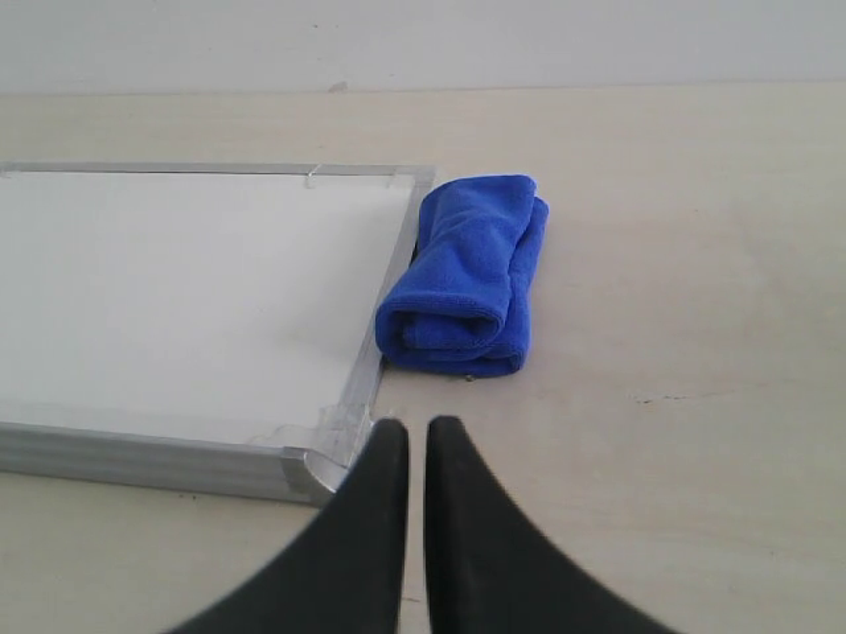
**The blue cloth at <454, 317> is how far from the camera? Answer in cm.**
Around 34.0 centimetres.

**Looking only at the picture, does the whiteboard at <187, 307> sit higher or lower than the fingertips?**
Higher.

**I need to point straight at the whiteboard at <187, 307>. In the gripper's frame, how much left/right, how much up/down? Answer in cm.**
14.8 centimetres to the left / 8.7 centimetres down.

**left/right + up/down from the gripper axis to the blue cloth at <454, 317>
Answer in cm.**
2.0 centimetres to the right / 6.0 centimetres down.

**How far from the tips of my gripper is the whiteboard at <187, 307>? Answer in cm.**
Around 34.2 centimetres.

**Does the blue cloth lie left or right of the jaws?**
Right.

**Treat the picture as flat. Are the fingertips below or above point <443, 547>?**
Above.

